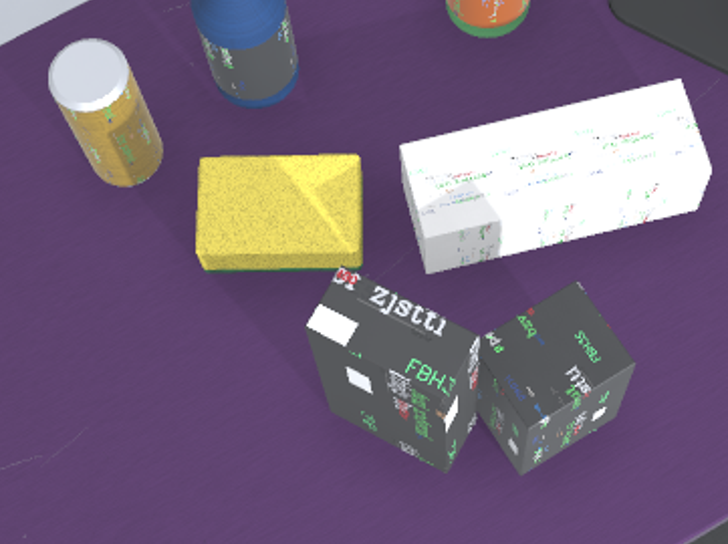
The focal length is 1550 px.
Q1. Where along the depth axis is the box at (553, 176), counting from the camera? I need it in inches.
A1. 40.3 inches

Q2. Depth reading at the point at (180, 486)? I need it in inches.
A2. 41.0 inches

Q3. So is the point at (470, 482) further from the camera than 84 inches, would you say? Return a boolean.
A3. False

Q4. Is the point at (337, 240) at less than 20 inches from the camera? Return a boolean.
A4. False

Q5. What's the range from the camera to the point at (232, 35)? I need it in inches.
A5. 40.5 inches

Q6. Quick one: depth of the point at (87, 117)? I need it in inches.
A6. 39.5 inches

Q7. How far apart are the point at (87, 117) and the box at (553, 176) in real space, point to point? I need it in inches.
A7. 12.1 inches

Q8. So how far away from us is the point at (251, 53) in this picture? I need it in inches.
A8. 41.4 inches

